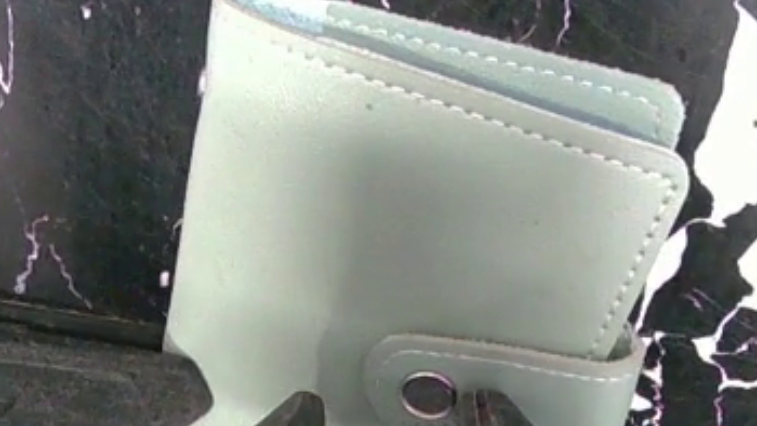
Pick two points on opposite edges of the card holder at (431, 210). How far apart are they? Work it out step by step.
Physical span ≈ 8.0 cm
Edges: (180, 246), (641, 363)
Span in the image = √((641 − 180)² + (363 − 246)²) = 476 px
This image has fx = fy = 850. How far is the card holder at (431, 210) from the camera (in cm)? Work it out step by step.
Depth = focal length × physical span ÷ span in the image = 850 × 8.0 ÷ 476 = 14.3 cm
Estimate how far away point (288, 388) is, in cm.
15.5
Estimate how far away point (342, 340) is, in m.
0.148
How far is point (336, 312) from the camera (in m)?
0.145
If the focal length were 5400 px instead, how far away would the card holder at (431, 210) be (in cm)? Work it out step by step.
Depth = focal length × physical span ÷ span in the image = 5400 × 8.0 ÷ 476 = 90.8 cm
